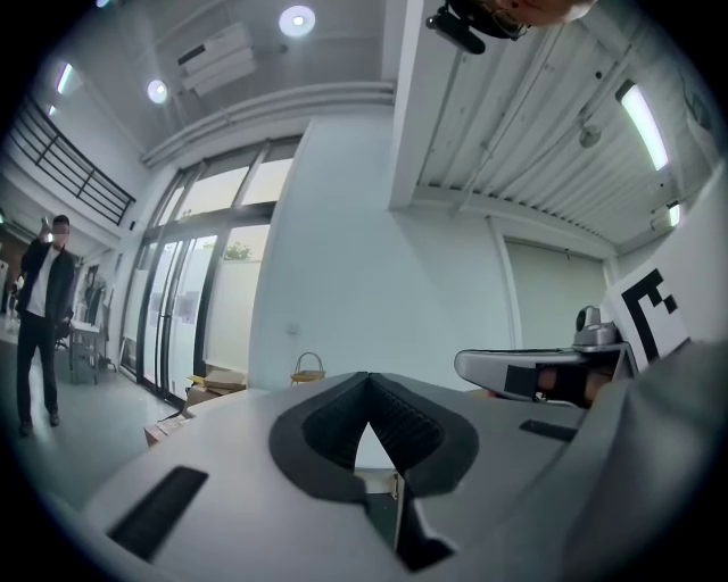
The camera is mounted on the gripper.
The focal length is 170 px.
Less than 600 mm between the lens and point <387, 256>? No
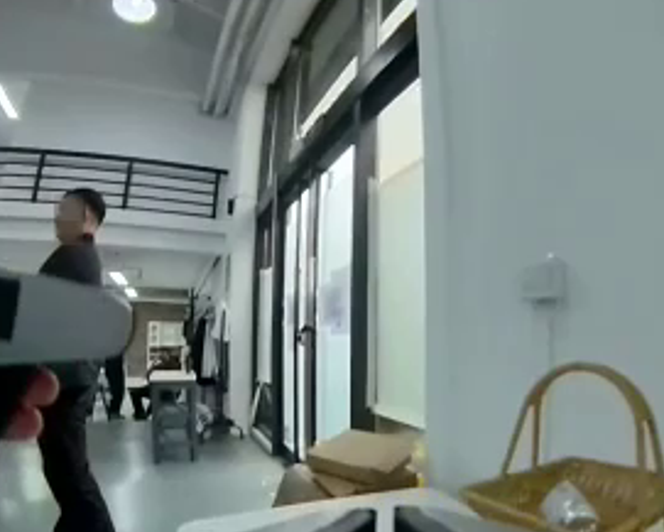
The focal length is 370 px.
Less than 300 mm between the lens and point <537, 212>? No
